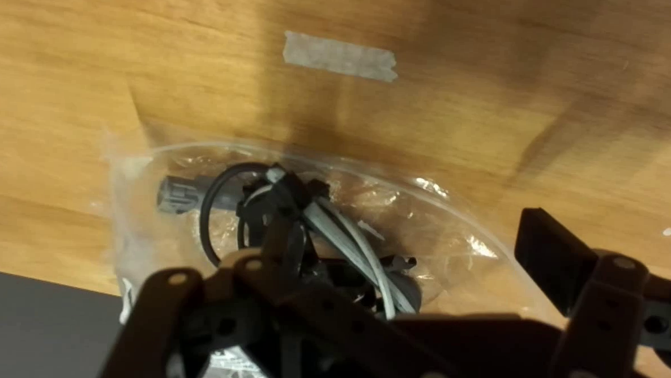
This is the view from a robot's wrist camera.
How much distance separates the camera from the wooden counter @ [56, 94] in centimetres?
18.3 cm
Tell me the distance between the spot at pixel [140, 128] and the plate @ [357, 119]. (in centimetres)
I can't tell, because I don't see any plate.
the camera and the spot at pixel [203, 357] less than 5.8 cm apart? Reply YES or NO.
NO
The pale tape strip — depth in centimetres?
14.5 cm
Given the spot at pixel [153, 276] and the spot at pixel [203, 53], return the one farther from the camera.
the spot at pixel [203, 53]
